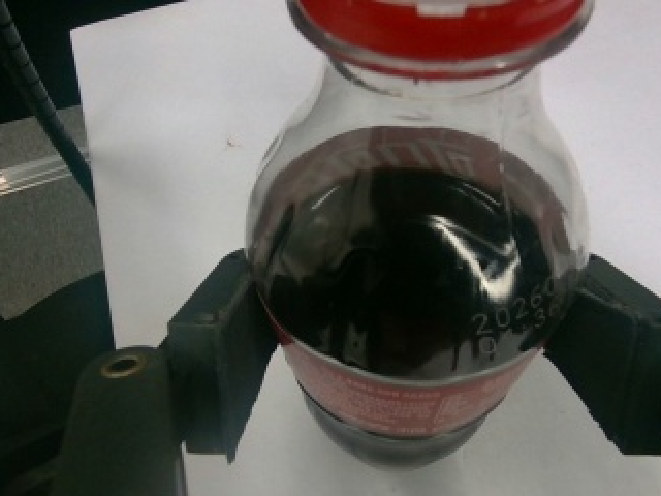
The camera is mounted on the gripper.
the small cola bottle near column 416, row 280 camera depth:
2.7 inches.
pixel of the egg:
Not found.
